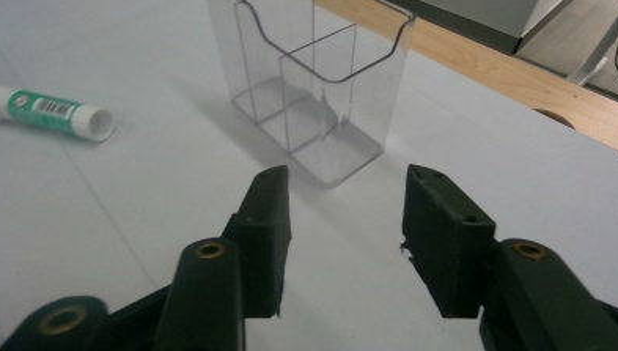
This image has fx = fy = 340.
**Question:** Can you tell how far pixel 483,280 is from the camera?
**Answer:** 0.074 m

**Question:** Looking at this photo, what's the depth of pixel 532,121?
**Answer:** 0.271 m

**Question:** I want the one farther from the camera, pixel 472,54 or pixel 227,66.
**Answer:** pixel 472,54

**Question:** Report the depth value at pixel 384,255.
**Answer:** 0.200 m

**Question:** Camera-wise, pixel 337,331 or pixel 579,44, which is closer?
**Answer:** pixel 337,331

